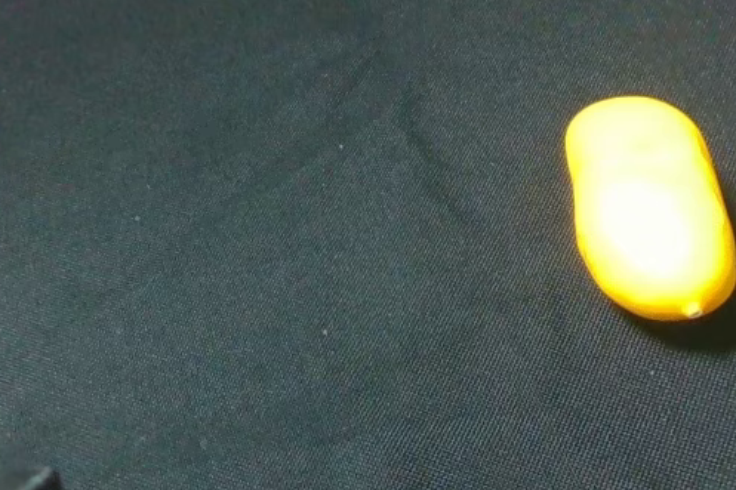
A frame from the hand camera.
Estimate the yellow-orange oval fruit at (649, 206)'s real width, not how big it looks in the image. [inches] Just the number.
2.3
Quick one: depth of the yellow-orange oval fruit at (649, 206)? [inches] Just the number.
14.3
